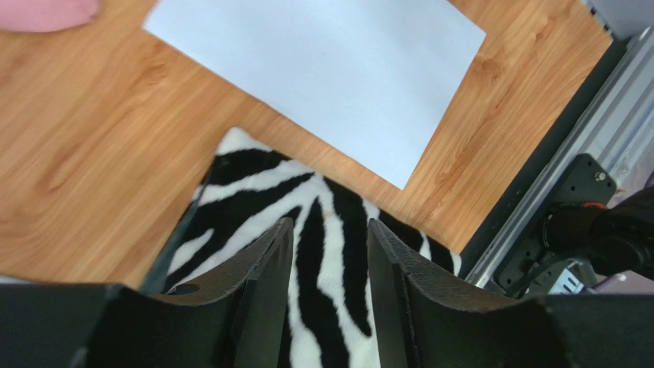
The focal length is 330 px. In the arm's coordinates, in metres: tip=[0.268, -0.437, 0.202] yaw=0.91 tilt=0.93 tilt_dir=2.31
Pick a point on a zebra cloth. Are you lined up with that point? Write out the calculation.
Zebra cloth: at (338, 230)
Where the gripper would land if it went straight down: (290, 213)
Gap right in the picture ~ 0.040 m
Gap up in the picture ~ -0.014 m
Picture right, in the arm's axes = (cos(yaw), sin(yaw)) = (cos(0.91), sin(0.91)) = (0.614, 0.790)
Picture up, in the arm's axes = (-sin(yaw), cos(yaw)) = (-0.790, 0.614)
Move = gap right * picture right + gap up * picture up = 0.040 * (0.614, 0.790) + (-0.014) * (-0.790, 0.614) = (0.036, 0.023) m
Target = tip + move = (0.268, -0.437) + (0.036, 0.023) = (0.304, -0.414) m
Distance to move = sqrt(0.036**2 + 0.023**2) = 0.043 m
Lined up (within 0.02 m)? 0.043 >= 0.02, so no
